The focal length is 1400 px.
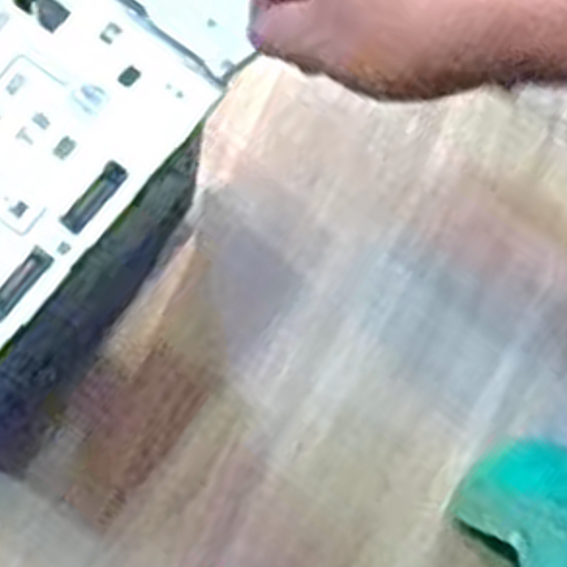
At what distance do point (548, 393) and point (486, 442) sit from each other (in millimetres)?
41

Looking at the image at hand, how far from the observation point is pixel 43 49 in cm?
59.5

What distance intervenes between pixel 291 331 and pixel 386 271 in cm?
6.0

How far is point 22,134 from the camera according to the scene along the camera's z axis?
58.6 cm

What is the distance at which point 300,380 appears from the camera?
0.740 metres

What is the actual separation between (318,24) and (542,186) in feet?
0.994

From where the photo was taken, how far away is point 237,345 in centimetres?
73.6

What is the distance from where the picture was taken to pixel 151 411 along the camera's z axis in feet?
2.385

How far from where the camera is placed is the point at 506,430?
74.6 centimetres

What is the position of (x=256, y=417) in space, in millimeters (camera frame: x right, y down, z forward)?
(-14, 68, 735)

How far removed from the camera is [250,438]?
0.733 meters

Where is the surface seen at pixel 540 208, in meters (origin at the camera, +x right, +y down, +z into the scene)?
(0.136, -0.041, 0.757)

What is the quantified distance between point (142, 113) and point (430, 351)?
0.233m

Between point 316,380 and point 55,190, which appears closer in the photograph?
point 55,190

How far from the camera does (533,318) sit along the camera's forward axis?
0.754 metres

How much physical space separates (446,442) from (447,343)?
0.051 m

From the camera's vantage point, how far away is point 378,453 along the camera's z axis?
0.739 m

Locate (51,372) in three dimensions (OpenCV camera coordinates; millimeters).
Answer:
(-119, 46, 718)

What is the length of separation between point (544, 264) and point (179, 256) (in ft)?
0.633
